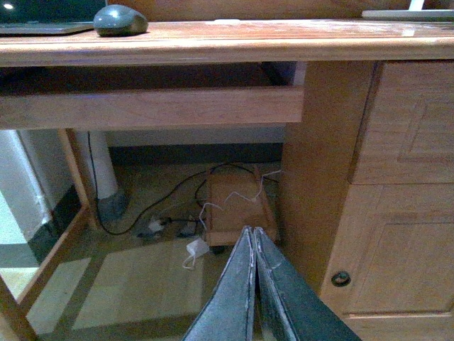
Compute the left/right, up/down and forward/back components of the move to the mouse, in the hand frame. Left 16.5 centimetres / up 5.9 centimetres / forward 37.0 centimetres.
